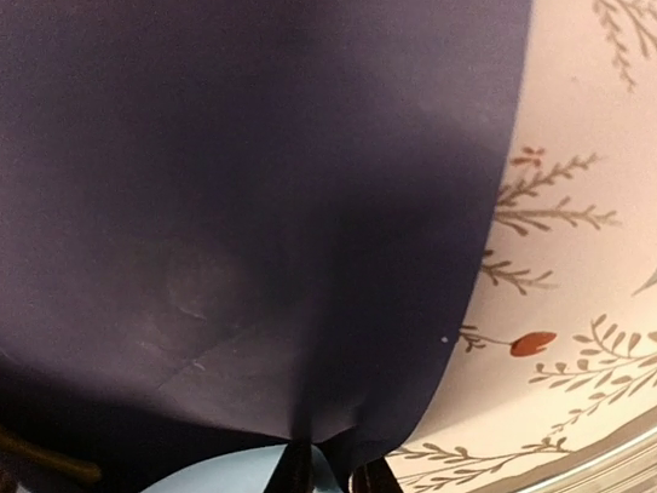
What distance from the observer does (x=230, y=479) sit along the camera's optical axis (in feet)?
0.350

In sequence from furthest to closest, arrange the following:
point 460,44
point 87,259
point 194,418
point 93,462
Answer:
1. point 93,462
2. point 194,418
3. point 87,259
4. point 460,44

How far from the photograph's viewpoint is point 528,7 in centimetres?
3.9

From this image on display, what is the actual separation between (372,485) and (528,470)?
6.6cm

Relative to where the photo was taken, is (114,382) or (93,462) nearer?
(114,382)

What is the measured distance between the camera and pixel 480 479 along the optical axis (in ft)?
0.345

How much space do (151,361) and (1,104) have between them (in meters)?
0.055

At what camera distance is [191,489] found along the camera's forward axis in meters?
0.112

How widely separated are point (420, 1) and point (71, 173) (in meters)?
0.053

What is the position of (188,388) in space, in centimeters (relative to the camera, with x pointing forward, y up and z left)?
(8.0, -3.0, 3.0)

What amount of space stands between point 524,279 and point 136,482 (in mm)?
134

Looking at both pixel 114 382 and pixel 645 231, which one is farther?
pixel 114 382

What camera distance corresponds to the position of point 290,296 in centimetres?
6.4

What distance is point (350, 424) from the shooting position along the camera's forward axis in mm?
84

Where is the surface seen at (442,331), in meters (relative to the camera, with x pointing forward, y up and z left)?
(0.067, -0.014, -0.019)

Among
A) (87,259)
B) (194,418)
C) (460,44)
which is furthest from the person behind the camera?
(194,418)

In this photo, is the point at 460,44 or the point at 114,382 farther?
the point at 114,382

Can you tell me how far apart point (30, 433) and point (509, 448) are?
14.7cm

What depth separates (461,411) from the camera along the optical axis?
83 millimetres

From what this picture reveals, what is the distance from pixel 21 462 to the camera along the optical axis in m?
0.102

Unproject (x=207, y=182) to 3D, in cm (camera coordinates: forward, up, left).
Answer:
(5.3, 0.9, 1.6)

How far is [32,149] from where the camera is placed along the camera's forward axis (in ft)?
0.166
